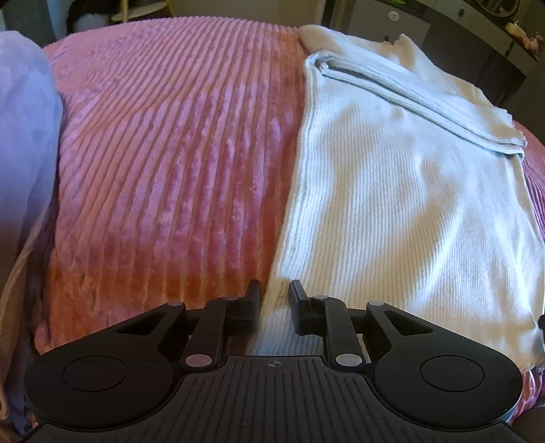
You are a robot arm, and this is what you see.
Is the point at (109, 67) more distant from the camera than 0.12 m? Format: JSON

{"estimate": true}

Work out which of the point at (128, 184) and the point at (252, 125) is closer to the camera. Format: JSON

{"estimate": "point at (128, 184)"}

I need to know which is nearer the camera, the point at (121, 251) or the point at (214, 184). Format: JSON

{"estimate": "point at (121, 251)"}

